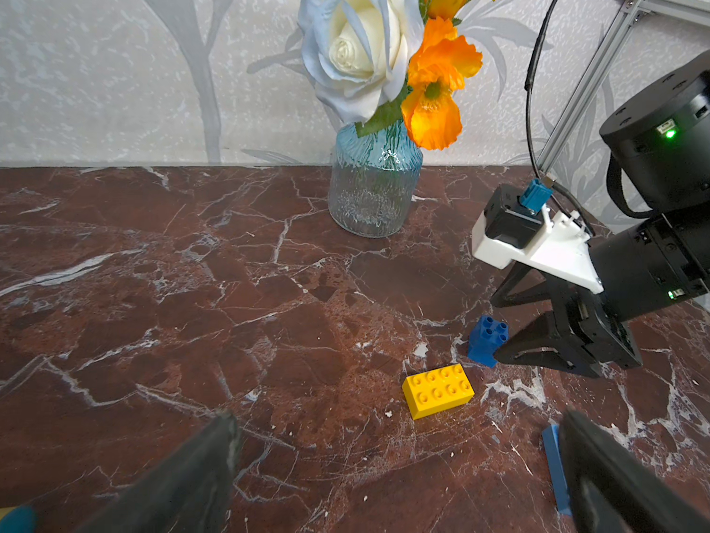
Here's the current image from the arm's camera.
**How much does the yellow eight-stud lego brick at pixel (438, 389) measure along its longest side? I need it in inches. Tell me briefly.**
Probably 2.6 in.

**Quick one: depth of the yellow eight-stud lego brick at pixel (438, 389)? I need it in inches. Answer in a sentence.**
It's 12.1 in away.

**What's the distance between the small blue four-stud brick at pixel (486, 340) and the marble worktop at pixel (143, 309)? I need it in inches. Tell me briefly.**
Just about 13.7 in.

